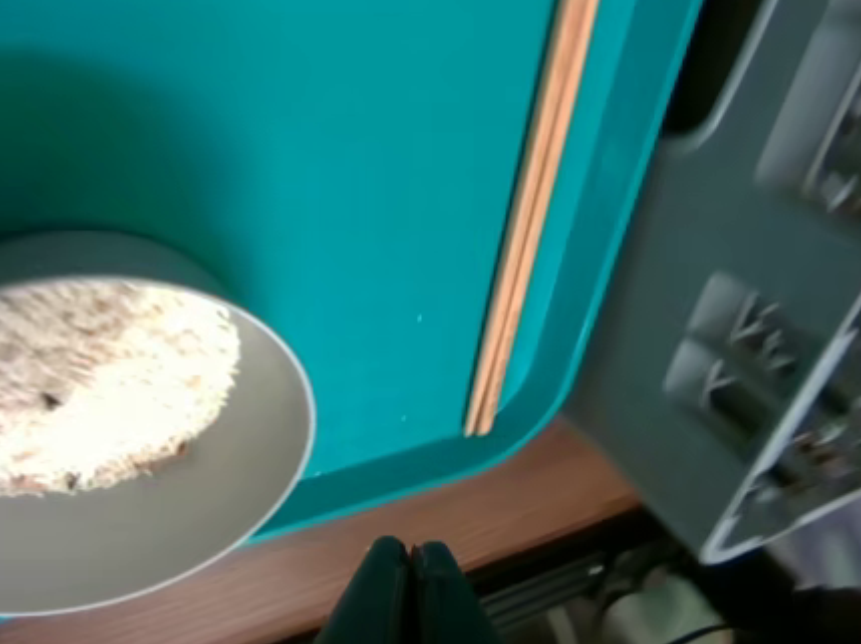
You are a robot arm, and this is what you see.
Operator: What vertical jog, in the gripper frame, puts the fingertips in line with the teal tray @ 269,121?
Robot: Up by 4.6 centimeters
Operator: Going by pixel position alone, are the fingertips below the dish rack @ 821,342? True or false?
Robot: True
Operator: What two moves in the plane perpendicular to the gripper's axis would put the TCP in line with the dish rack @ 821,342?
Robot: Right by 13.4 centimeters, down by 2.2 centimeters
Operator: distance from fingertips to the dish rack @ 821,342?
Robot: 18.0 centimeters
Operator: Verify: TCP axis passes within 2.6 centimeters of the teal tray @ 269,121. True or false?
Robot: False
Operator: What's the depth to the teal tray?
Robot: 18.4 centimeters
